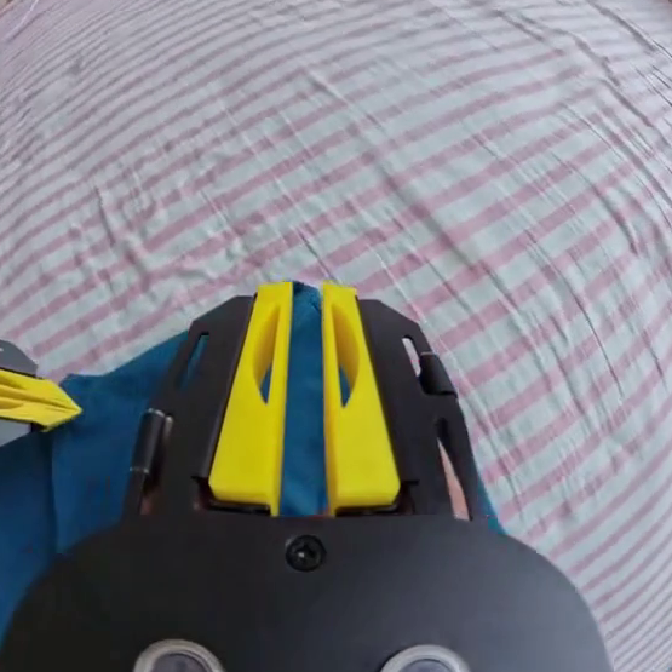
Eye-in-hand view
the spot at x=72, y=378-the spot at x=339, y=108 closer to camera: The spot at x=72, y=378
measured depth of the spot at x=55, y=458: 29 centimeters
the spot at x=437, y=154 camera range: 35 centimeters
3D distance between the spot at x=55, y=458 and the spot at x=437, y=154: 57 centimeters
